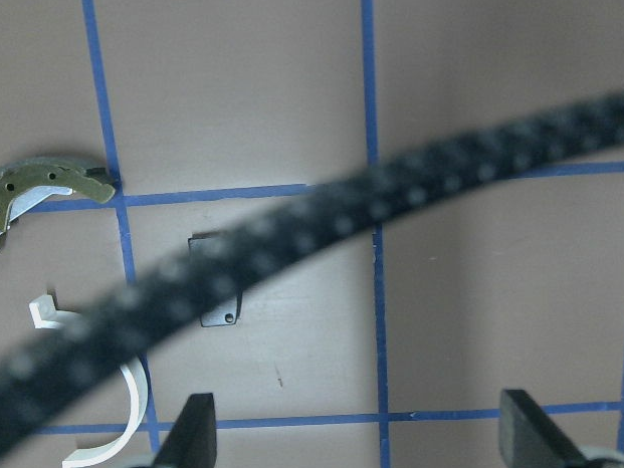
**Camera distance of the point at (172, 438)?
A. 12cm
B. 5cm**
A.

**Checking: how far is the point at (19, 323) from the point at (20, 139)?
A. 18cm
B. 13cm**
A.

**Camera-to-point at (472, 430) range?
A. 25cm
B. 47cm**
B.

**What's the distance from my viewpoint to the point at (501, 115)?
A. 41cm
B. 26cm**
A.

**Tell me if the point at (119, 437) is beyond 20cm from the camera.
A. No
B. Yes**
B.

